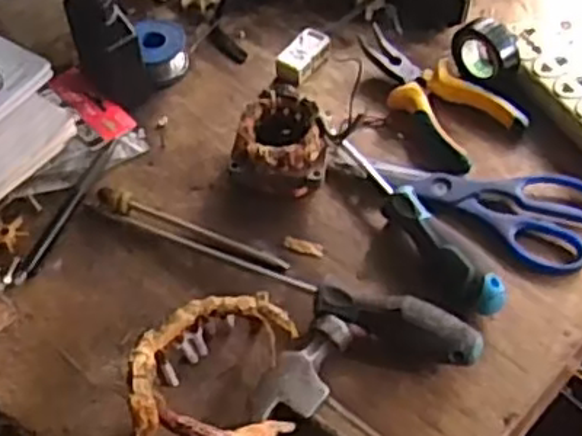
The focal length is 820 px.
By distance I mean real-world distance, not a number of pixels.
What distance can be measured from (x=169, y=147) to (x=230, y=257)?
0.417 feet

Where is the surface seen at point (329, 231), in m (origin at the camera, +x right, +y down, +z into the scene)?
(0.029, 0.010, 0.610)

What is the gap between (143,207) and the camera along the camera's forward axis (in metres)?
0.620

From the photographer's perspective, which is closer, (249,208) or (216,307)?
(216,307)

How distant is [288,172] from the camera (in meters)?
0.608

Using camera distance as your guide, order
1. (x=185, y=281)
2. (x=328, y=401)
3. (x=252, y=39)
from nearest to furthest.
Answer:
(x=328, y=401) < (x=185, y=281) < (x=252, y=39)

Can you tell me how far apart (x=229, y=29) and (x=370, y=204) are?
0.749ft

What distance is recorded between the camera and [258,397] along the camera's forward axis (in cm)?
51.7

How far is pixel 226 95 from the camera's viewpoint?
0.699 m

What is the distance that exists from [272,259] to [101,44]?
223mm

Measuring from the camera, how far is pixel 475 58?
690 millimetres

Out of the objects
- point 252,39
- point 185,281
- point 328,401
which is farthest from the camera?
point 252,39

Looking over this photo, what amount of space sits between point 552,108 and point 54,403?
0.432 meters

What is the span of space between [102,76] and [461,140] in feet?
0.969

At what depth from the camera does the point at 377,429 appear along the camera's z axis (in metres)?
0.522

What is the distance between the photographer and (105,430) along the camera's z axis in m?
0.520

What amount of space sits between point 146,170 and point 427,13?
0.932 feet

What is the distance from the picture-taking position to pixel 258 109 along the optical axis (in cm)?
62.0

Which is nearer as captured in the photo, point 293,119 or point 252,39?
point 293,119

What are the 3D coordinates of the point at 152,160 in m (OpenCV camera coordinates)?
(-0.112, -0.046, 0.656)

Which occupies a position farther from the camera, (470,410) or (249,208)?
(249,208)

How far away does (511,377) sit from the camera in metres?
0.536

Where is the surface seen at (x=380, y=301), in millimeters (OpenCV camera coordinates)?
(58, 55, 535)
